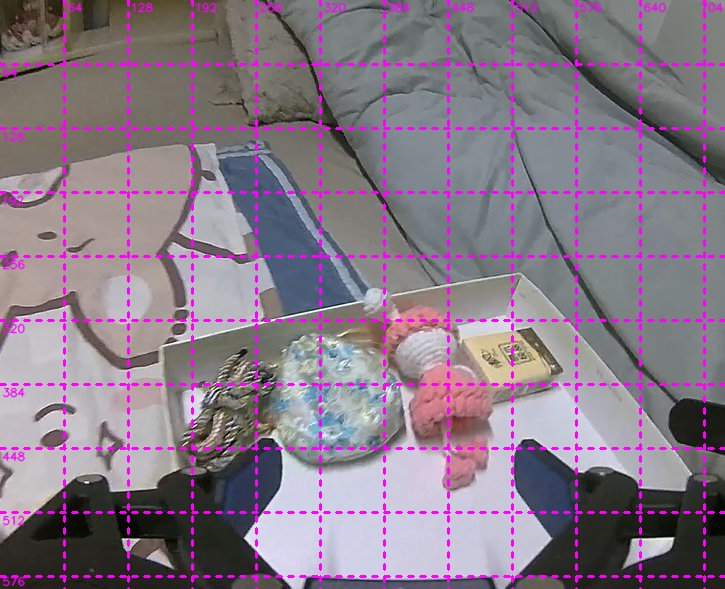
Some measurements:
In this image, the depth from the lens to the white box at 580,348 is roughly 36.7 cm.
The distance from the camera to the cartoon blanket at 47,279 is 39.3 cm.
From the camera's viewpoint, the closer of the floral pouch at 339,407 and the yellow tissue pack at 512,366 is the floral pouch.
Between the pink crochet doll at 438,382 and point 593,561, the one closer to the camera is point 593,561.
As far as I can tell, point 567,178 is 43.6 cm from the camera.
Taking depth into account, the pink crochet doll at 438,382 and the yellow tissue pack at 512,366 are 8.0 cm apart.
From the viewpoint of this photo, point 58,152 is 57.6 cm away.
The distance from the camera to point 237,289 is 40.9 cm.
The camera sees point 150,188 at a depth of 50.2 cm.
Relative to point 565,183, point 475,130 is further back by 9.7 cm.
